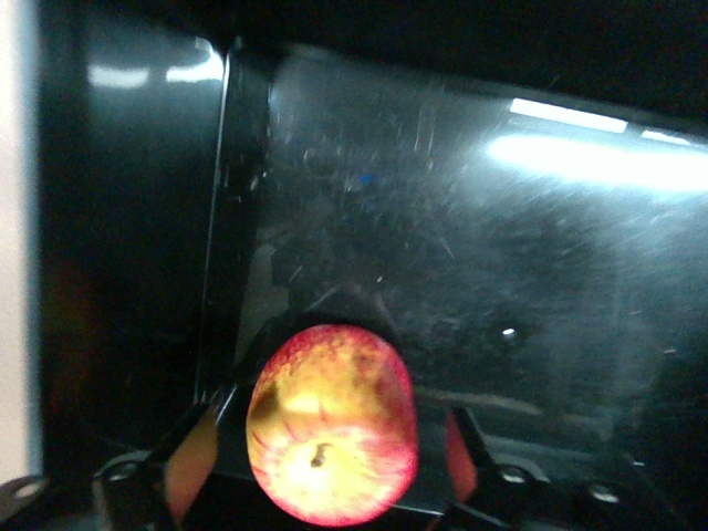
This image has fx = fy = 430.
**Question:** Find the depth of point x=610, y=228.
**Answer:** 19.2 centimeters.

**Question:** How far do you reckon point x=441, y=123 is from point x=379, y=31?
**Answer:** 5.0 centimeters.

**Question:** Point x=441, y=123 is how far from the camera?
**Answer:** 18.4 centimeters.

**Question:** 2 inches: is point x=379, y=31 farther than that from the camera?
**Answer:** Yes.

